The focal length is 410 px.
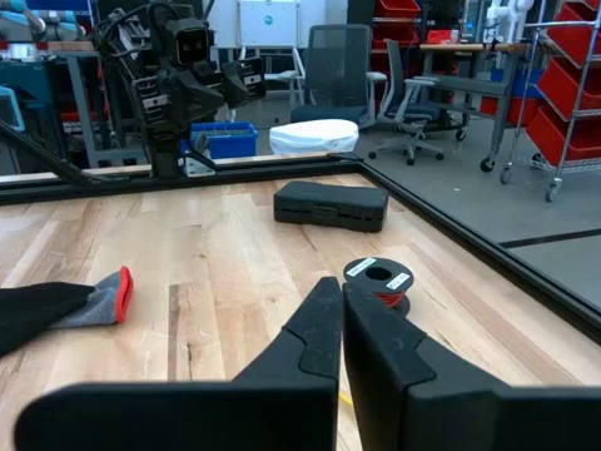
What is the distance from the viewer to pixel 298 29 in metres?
4.540

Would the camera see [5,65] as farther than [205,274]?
Yes

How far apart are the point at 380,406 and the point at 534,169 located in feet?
12.894

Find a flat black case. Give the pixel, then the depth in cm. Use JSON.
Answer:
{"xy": [329, 203], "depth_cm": 56.1}

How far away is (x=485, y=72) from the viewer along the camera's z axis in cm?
357.9

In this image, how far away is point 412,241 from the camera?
533 millimetres

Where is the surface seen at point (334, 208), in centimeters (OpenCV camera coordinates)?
(4.8, -2.3, 56.0)

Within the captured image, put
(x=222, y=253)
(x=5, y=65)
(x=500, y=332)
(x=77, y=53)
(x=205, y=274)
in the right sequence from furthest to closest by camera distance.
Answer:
(x=77, y=53)
(x=5, y=65)
(x=222, y=253)
(x=205, y=274)
(x=500, y=332)

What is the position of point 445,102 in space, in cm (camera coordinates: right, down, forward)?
(145.8, -124.3, 405.5)

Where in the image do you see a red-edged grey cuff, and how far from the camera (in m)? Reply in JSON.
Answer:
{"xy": [97, 307], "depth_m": 0.377}

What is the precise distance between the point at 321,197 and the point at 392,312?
495 mm

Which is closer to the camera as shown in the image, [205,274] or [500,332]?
[500,332]

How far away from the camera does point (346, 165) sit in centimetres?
80.7

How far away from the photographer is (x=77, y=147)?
2542 mm

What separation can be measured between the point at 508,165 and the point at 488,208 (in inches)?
28.67

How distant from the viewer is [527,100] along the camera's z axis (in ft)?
9.873

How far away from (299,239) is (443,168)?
3243mm

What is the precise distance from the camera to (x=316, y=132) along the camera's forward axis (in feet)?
6.210

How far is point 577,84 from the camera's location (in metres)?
2.545
